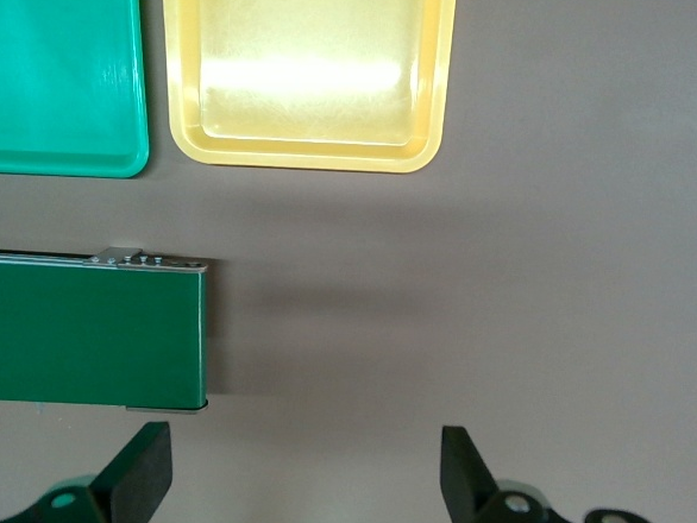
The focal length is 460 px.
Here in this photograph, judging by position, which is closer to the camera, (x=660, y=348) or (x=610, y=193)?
(x=610, y=193)

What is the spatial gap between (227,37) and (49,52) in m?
0.174

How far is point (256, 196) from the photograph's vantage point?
1.608 ft

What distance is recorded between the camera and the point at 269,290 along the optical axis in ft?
1.699

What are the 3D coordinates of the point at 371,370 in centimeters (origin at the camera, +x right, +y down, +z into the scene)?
(2.8, 13.1, 55.0)

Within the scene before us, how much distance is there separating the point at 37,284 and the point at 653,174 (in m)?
0.645

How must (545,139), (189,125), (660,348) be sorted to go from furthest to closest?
1. (660,348)
2. (545,139)
3. (189,125)

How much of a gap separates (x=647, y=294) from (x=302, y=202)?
41.6 cm

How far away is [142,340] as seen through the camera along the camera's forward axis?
454 millimetres

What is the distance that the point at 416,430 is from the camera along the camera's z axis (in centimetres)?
57.6

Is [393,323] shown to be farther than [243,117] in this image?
Yes

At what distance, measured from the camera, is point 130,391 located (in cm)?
46.7

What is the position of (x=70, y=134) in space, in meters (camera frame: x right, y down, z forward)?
(-0.283, -0.129, 0.463)

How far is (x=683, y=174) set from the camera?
50.6cm

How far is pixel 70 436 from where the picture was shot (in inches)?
21.84

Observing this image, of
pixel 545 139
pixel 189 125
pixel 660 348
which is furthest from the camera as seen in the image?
pixel 660 348

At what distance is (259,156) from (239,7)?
0.141 metres

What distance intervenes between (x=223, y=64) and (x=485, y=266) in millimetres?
351

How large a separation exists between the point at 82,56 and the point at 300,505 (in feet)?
1.902

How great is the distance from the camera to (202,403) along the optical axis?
18.94 inches

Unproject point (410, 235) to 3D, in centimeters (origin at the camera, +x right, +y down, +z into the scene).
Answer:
(6.9, -2.8, 50.9)

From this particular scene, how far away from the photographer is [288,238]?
503 mm

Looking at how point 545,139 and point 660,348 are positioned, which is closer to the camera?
point 545,139
